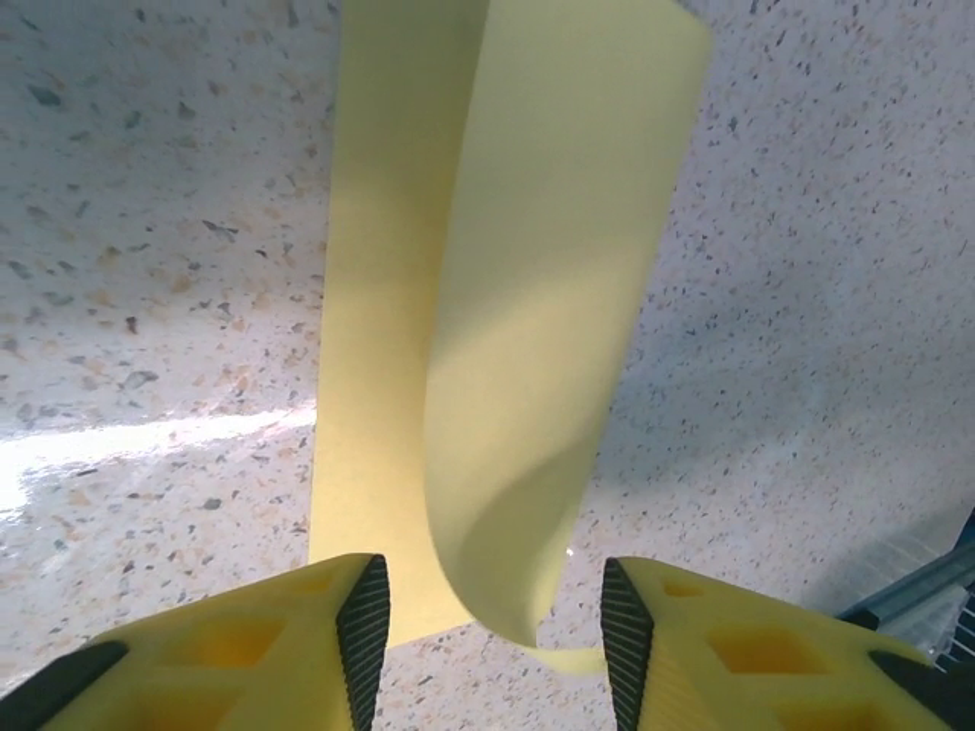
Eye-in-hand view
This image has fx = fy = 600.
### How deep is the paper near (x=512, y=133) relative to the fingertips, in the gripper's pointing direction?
8.8 centimetres

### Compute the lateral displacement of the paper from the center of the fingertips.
0.3 centimetres right

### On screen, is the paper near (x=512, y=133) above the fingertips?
yes

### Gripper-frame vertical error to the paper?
5.7 centimetres up

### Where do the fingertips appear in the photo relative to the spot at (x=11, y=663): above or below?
above

